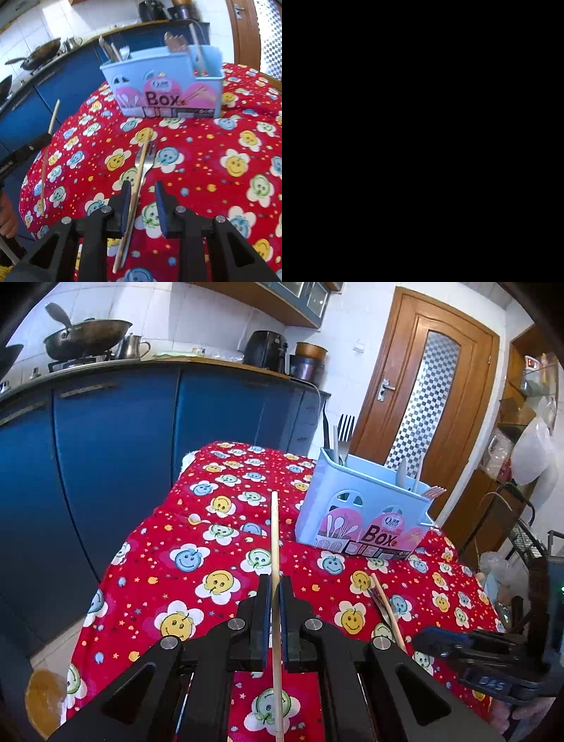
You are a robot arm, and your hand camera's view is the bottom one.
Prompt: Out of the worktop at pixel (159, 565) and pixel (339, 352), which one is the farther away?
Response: pixel (339, 352)

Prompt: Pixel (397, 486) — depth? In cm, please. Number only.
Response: 27.0

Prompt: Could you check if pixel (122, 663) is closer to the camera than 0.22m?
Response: yes

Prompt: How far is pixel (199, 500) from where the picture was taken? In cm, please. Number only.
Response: 28.7

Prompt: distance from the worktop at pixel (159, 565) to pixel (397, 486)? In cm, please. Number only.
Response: 31.0

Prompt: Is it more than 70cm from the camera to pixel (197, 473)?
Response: no

